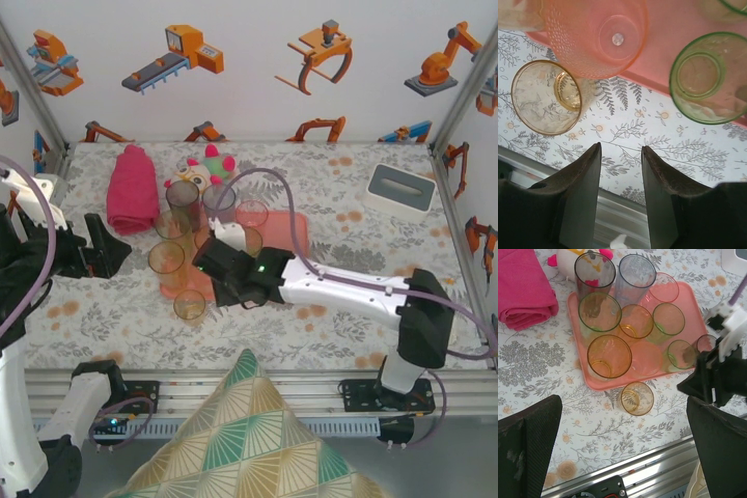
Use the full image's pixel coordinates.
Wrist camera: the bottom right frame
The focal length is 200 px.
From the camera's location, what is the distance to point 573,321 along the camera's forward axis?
1.678 feet

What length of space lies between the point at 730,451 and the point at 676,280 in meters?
0.641

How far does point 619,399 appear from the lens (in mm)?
500

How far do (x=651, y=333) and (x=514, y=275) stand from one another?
329 mm

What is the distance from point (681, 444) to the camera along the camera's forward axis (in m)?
0.517

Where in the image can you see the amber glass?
(637,398)

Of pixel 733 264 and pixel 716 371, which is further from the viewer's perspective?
pixel 733 264

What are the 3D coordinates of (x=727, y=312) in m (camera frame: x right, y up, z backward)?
(0.141, 0.081, -0.269)

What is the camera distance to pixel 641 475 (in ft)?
1.559

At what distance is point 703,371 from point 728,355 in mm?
43

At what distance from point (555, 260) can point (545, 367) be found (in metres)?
0.265

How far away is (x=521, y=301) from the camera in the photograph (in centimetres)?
41.8

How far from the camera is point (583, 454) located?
1.489 feet

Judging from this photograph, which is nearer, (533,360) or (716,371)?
(716,371)

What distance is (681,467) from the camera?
0.505m

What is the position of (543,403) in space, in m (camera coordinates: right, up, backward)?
(-0.047, -0.018, -0.120)

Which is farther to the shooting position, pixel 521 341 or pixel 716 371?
pixel 521 341

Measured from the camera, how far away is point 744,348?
0.637m
